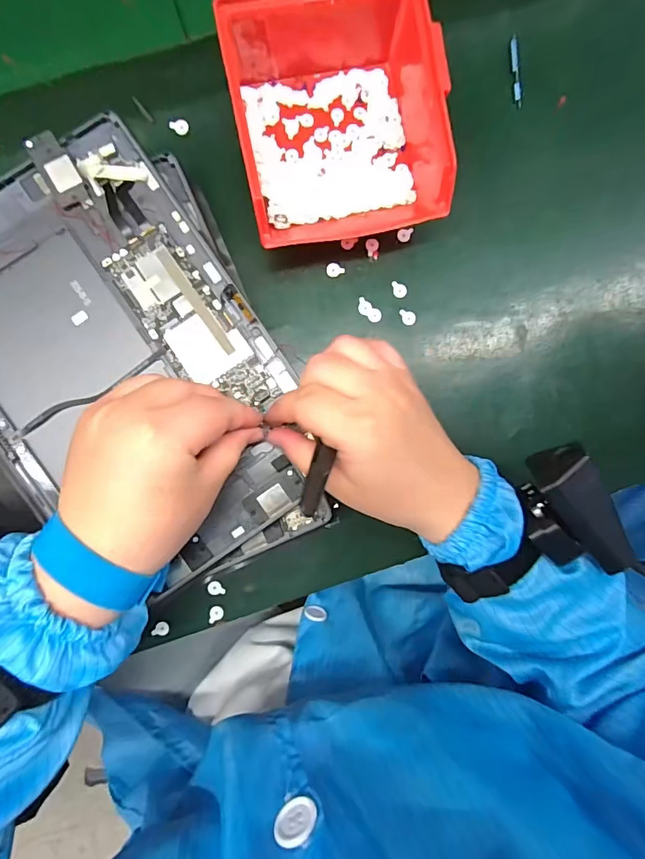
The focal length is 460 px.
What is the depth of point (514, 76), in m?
0.324
